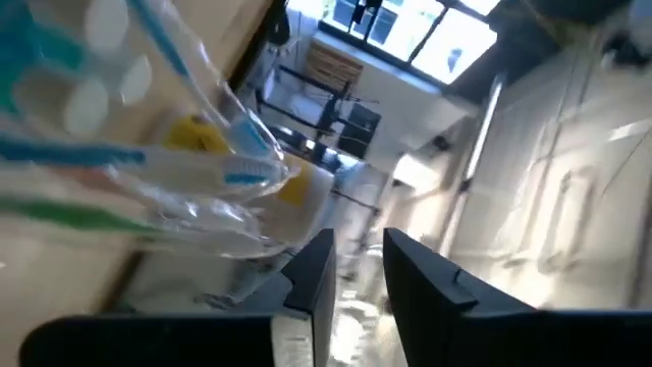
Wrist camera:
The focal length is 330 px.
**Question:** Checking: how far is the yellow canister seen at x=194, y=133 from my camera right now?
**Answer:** The camera is 37.2 cm from the yellow canister seen at x=194, y=133.

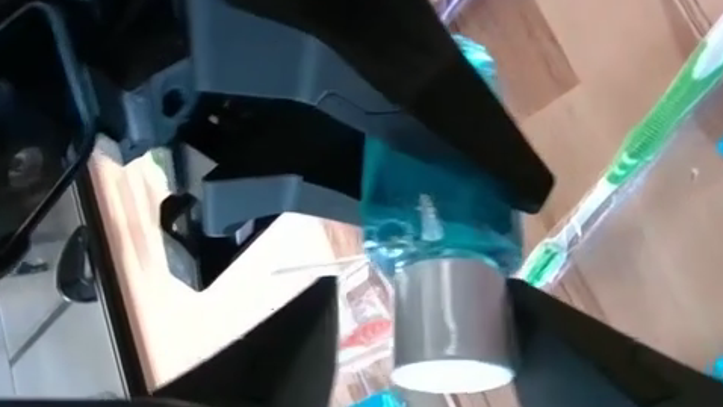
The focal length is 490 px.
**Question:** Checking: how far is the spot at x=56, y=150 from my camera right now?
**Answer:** The camera is 11.1 cm from the spot at x=56, y=150.

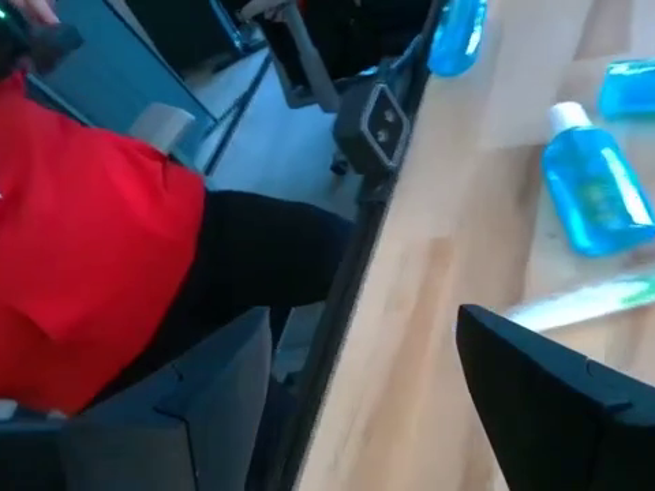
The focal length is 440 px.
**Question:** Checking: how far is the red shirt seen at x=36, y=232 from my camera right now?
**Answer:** The camera is 39.8 cm from the red shirt seen at x=36, y=232.

